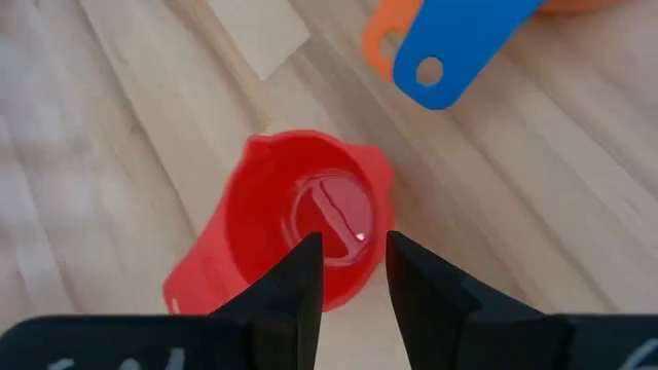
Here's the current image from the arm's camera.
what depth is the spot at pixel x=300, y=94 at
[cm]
19.4 centimetres.
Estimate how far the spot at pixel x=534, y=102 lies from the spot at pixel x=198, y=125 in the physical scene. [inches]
7.6 inches.
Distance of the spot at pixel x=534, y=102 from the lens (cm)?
14.9 centimetres.
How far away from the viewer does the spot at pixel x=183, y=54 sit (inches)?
9.1 inches.
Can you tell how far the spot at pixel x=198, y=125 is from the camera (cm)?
22.2 centimetres.
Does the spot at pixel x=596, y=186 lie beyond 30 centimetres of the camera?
Nope.
